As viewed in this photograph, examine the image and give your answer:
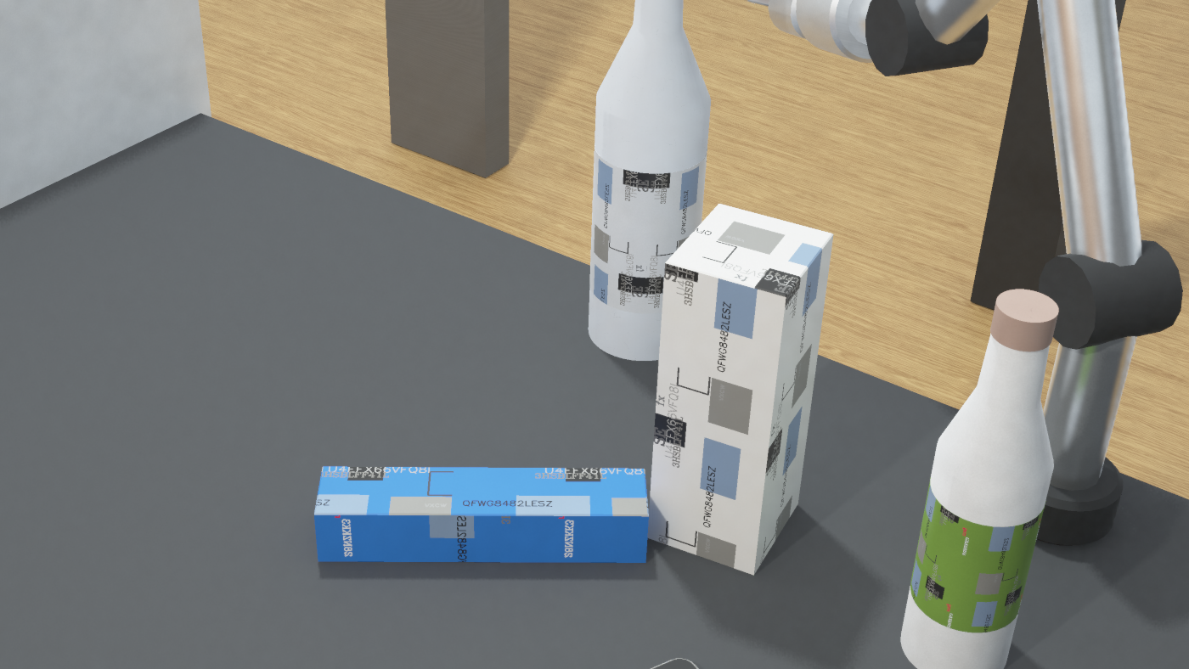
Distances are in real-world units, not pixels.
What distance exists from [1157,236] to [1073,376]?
183.0cm

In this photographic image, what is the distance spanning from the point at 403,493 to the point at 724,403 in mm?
200

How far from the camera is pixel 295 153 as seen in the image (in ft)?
4.541

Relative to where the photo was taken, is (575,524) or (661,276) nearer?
(575,524)

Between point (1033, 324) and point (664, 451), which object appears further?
point (664, 451)

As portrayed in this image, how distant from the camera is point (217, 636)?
907 mm

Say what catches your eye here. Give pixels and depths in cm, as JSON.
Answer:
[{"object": "box", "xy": [735, 384], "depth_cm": 89.5}]

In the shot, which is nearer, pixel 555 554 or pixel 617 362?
pixel 555 554

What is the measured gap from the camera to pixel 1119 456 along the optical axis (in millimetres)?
2157

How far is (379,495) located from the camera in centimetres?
95.4

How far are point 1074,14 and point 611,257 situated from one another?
35.5cm

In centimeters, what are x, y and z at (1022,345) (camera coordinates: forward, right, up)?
(78.5, 20.8, -0.6)

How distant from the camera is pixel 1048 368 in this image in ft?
7.622

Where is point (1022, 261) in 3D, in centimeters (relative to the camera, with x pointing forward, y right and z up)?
(237.4, 62.8, 10.7)

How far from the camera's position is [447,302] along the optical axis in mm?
1198

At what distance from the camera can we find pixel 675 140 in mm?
1048

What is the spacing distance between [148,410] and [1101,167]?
62.3 centimetres

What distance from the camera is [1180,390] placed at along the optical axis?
2286 mm
